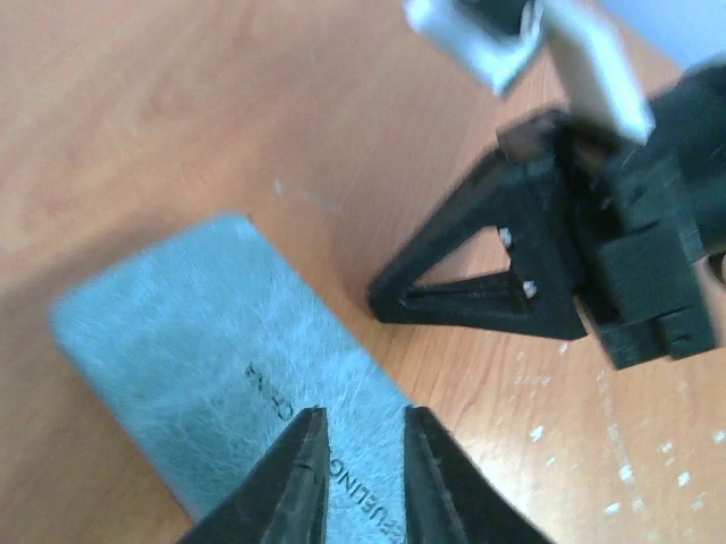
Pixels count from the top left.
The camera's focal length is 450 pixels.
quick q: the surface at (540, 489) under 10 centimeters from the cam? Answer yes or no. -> no
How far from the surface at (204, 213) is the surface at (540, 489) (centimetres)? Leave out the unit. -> 18.1
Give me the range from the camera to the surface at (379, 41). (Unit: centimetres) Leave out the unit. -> 28.9
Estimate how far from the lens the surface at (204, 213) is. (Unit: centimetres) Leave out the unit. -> 18.1
